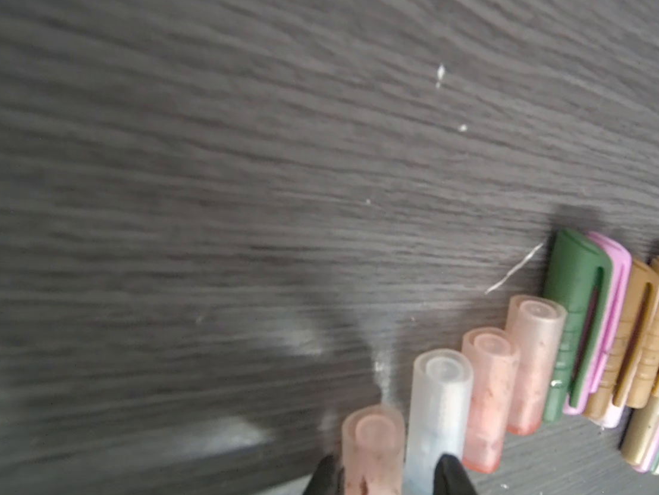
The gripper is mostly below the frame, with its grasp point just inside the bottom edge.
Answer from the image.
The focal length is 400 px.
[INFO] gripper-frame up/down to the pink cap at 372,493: 2 mm down
